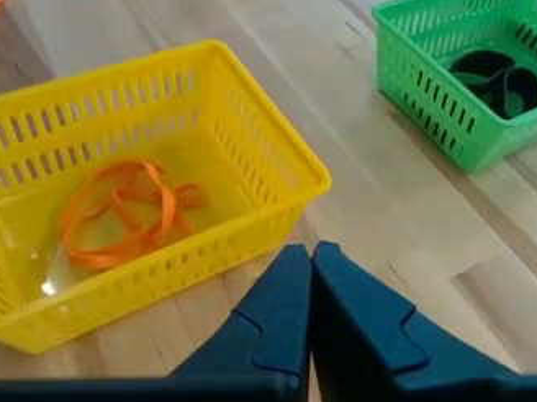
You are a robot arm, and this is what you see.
Question: Is the green basket seen at x=518, y=12 currently to the left of your hand? Return JSON.
Answer: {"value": false}

Question: Along the camera's axes, how far is it from the green basket seen at x=518, y=12 to the yellow basket seen at x=172, y=108 in each of left/right, up/down and forward/back? Give it in mm. A rough figure will do. Positive means right and down and forward. Return JSON.
Answer: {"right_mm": -235, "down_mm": 83, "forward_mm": -95}

